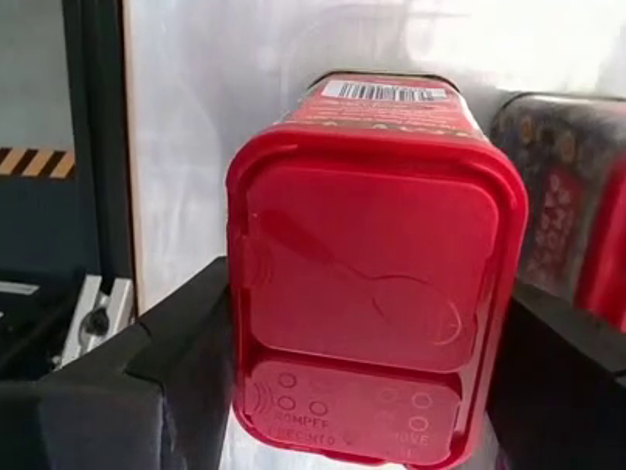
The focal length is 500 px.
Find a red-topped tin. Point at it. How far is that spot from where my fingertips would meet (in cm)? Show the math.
Where the fingertips would meet: pixel (348, 278), depth ≈ 10.9 cm
Red-topped tin: pixel (378, 205), depth ≈ 7.4 cm
Forward = object depth - fingertip depth = 7.4 - 10.9 = -3.5 cm
Right of the fingertips ≈ 0.1 cm
Down from the fingertips ≈ -1.7 cm
Distance = sqrt(forward^2 + right^2 + down^2) = sqrt((-3.5)^2 + 0.1^2 + (-1.7)^2) = 3.9 cm
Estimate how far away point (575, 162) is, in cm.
10.7
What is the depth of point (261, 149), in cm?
7.6
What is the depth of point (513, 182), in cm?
7.1
